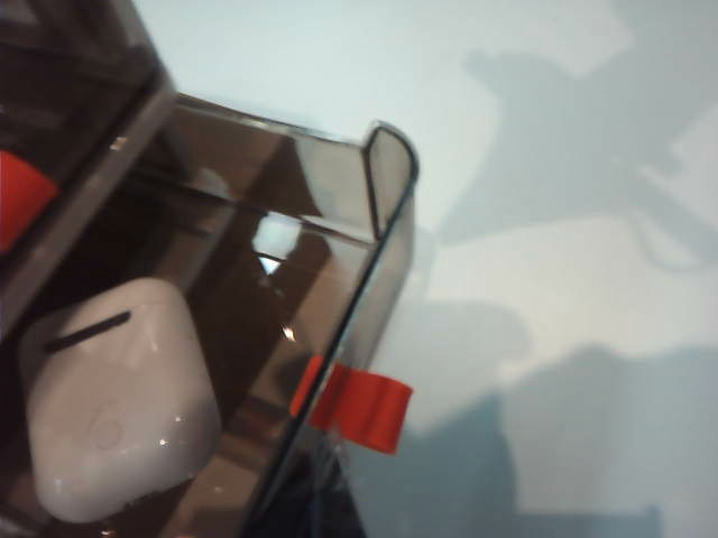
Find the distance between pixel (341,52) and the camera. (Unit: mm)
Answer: 364
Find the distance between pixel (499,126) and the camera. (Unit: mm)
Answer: 314
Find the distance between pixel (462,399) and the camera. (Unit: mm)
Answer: 231
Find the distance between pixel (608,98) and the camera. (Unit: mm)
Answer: 316
